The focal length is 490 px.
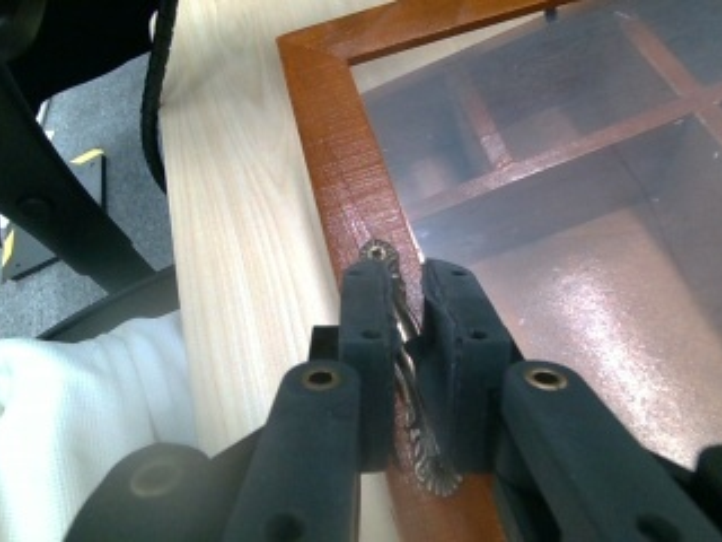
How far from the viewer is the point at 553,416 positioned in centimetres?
6.5

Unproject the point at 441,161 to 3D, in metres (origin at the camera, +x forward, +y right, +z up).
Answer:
(0.216, 0.035, 0.048)

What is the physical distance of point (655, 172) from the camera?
207mm

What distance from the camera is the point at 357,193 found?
18.8 centimetres

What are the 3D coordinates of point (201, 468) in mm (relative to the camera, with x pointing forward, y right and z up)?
(60, -20, -24)

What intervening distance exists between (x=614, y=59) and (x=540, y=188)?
86mm

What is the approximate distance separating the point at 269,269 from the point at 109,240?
291mm

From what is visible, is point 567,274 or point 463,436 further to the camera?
point 567,274

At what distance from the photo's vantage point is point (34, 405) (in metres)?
0.294

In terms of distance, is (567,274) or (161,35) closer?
(567,274)

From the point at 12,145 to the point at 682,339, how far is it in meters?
0.416

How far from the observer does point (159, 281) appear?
457 millimetres

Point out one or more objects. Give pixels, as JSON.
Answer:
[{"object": "small ornate metal latch", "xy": [375, 249]}]

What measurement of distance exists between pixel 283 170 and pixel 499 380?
0.214m

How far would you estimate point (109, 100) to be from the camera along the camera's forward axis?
1.637 metres

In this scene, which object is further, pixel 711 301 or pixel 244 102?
pixel 244 102

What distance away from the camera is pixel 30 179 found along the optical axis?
1.228ft

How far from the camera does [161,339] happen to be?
34.4 cm
